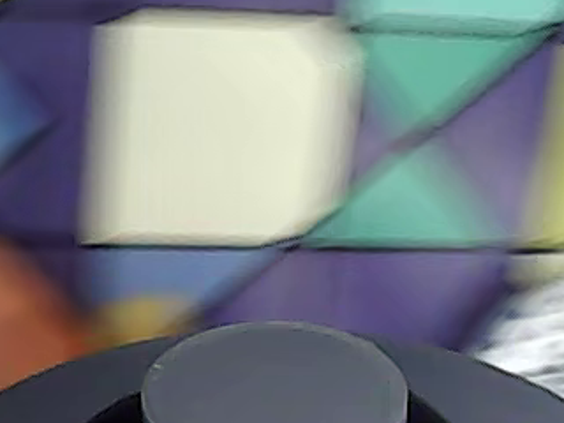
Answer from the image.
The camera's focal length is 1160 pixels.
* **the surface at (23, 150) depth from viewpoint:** 28.4 cm
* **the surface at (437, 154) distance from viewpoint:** 30.2 cm
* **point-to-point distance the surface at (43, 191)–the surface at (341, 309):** 8.5 cm
